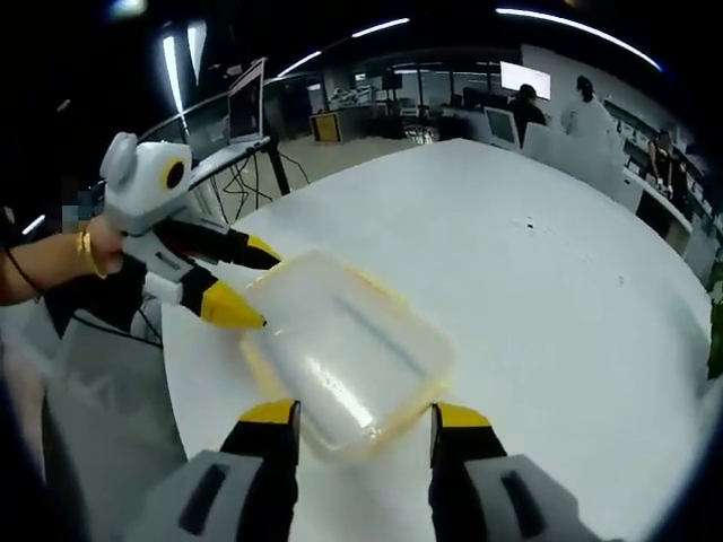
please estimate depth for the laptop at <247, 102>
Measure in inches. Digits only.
17.5
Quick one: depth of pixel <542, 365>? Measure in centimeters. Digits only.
17.9
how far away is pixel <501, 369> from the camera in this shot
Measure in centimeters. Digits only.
18.8
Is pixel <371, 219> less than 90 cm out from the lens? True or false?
true
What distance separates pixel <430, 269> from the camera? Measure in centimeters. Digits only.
29.1
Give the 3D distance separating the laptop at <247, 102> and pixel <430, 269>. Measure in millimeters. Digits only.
650
